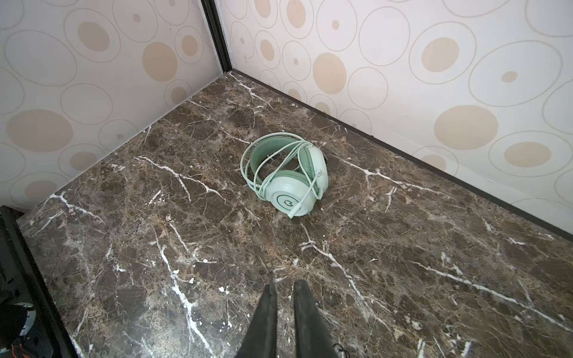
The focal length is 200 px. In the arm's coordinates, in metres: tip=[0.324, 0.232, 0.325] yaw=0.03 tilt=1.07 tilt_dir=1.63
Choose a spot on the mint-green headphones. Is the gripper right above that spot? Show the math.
Mint-green headphones: at (288, 177)
Spot straight below the gripper: (293, 315)
Gap right in the picture ≈ -0.003 m
Gap up in the picture ≈ 0.202 m
Picture right, in the arm's axes = (cos(yaw), sin(yaw)) = (cos(0.03), sin(0.03)) = (1.000, 0.030)
Picture up, in the arm's axes = (-sin(yaw), cos(yaw)) = (-0.030, 1.000)
Move = gap right × picture right + gap up × picture up = -0.003 × (1.000, 0.030) + 0.202 × (-0.030, 1.000) = (-0.009, 0.202) m
New position = tip + move = (0.324, 0.232) + (-0.009, 0.202) = (0.315, 0.434) m
Length of the move = √((-0.009)² + 0.202²) = 0.202 m
Lined up (within 0.02 m)? 0.202 ≥ 0.02, so no
